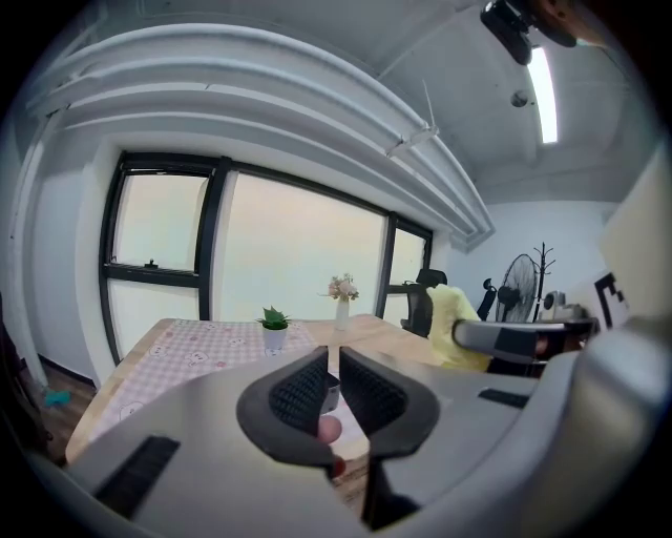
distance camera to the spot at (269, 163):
99.4 cm
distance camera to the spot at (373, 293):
178.2 cm
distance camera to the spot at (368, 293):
174.3 cm
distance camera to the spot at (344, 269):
157.0 cm
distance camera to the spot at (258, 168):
103.7 cm
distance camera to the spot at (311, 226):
136.2 cm
